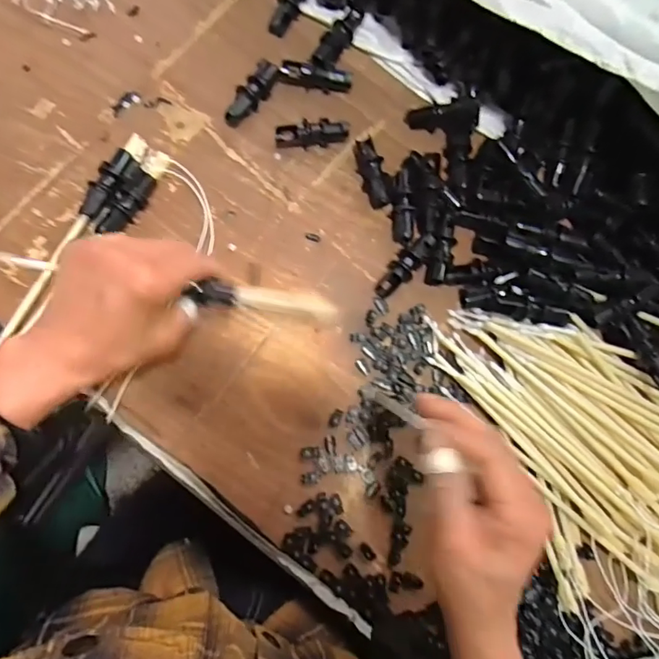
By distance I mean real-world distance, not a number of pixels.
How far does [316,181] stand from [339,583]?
35.0 cm

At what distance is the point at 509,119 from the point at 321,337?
282mm

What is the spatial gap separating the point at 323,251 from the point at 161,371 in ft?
0.576

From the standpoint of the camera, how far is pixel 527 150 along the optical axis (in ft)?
1.590

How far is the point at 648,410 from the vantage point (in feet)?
1.415

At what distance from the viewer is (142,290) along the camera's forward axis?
286 millimetres

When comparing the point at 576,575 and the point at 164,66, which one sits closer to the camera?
the point at 576,575

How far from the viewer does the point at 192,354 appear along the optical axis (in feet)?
1.357

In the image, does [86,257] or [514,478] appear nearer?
[514,478]

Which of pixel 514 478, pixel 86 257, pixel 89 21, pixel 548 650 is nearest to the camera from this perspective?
pixel 514 478

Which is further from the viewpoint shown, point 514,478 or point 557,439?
point 557,439

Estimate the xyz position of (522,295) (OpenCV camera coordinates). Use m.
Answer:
(0.169, -0.030, 0.433)

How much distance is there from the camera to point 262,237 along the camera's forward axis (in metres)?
0.441

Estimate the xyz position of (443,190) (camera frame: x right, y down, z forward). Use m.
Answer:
(0.106, -0.129, 0.463)

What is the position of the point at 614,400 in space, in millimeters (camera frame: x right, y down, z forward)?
(249, 62, 431)

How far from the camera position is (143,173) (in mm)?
424

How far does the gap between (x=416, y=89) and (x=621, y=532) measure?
0.441 m

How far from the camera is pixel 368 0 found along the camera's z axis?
481 millimetres

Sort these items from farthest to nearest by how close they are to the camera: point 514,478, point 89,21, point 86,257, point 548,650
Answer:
point 89,21 → point 548,650 → point 86,257 → point 514,478

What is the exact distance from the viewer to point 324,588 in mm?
390

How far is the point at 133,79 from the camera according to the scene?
453 mm

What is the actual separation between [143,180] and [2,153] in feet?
0.404

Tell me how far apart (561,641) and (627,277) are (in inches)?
12.11
